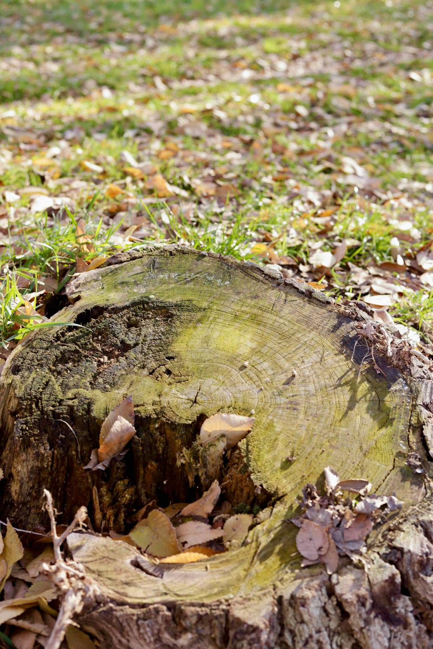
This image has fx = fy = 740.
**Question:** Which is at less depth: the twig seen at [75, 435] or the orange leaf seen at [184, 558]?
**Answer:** the orange leaf

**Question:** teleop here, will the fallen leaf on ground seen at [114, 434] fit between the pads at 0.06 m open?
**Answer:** yep

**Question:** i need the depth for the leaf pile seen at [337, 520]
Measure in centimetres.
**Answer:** ~79.0 cm

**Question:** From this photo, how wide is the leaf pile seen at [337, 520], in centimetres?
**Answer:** ~10.1 cm

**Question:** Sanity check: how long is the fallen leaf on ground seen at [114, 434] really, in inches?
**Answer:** ~3.9 in

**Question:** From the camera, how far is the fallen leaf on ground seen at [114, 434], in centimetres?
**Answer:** ~88.3 cm

